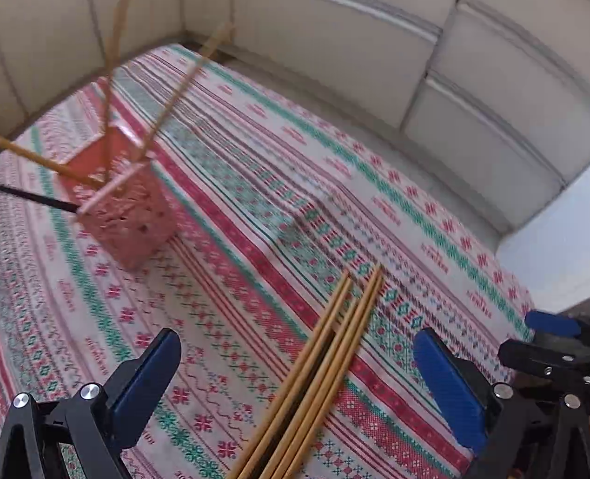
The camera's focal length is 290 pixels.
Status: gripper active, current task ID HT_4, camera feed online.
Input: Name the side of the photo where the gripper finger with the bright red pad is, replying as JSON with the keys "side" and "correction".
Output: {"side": null, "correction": "No gripper finger has a bright red pad; the pads are blue."}
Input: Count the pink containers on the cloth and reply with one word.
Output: one
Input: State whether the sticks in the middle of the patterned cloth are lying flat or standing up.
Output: lying flat
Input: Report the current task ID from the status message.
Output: HT_4
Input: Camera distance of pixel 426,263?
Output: Approx. 28.4 cm.
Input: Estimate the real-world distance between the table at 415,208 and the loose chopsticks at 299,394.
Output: Approx. 24.0 cm.
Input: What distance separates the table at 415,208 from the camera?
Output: Approx. 31.6 cm.
